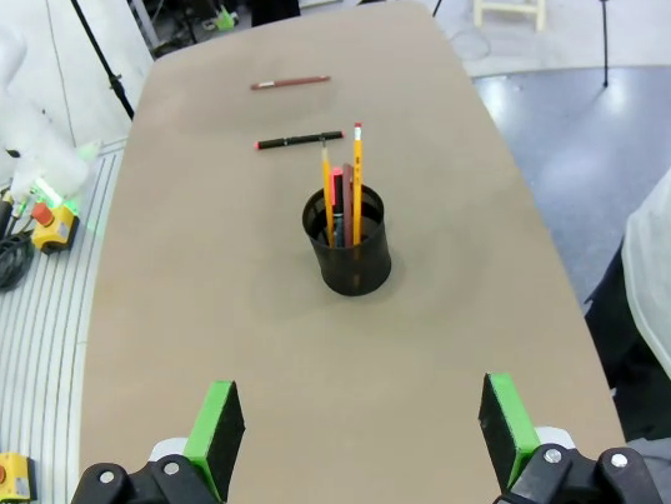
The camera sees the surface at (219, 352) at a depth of 49.5 centimeters.
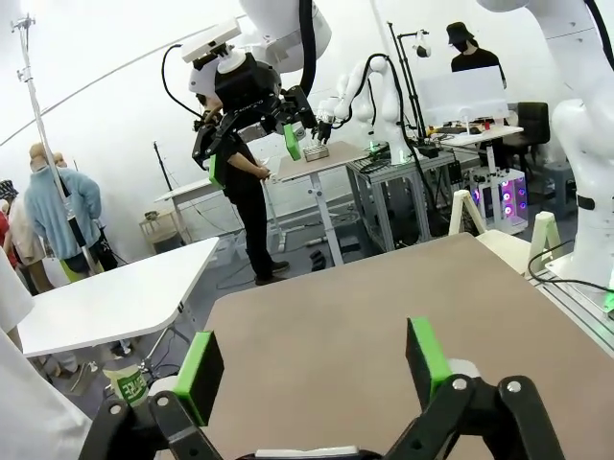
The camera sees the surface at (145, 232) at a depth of 390.3 centimeters.
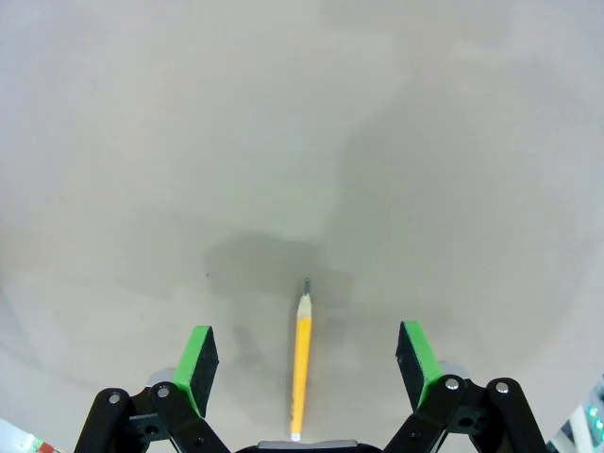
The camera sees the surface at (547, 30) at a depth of 10.1 centimeters.
